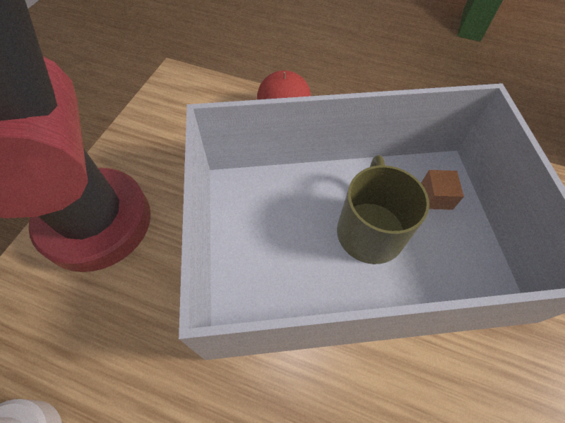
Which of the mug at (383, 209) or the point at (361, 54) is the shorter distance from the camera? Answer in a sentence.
I'd say the mug at (383, 209).
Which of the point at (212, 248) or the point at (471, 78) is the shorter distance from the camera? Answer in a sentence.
I'd say the point at (212, 248).
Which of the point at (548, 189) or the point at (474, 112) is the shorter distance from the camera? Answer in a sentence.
I'd say the point at (548, 189).
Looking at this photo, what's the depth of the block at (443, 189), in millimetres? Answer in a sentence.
It's about 459mm away.
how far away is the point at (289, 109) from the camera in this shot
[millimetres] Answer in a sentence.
Its depth is about 426mm.
